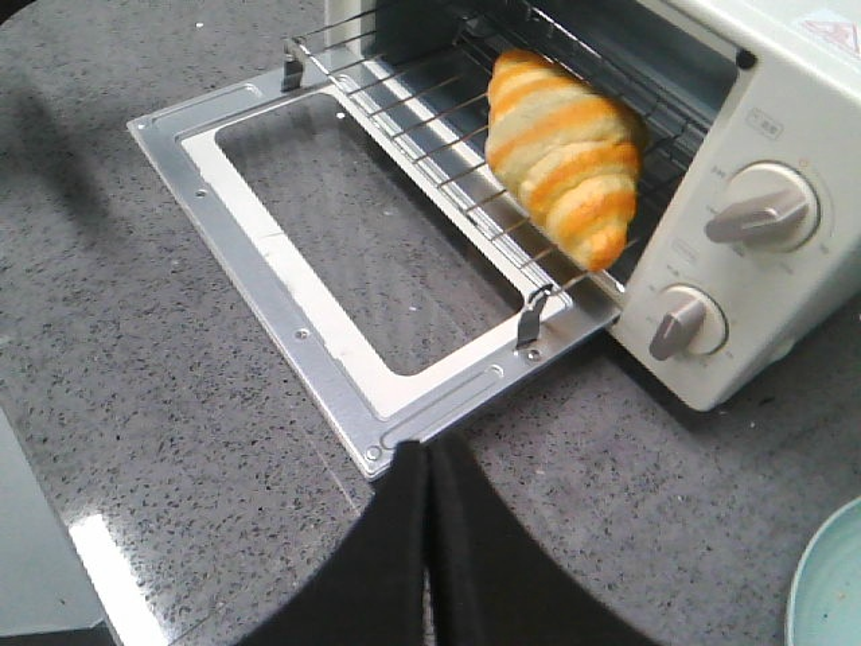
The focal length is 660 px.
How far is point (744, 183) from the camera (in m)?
0.255
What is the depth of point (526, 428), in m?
0.362
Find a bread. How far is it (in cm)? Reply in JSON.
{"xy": [563, 148], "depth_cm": 32.2}
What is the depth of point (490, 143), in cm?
34.8
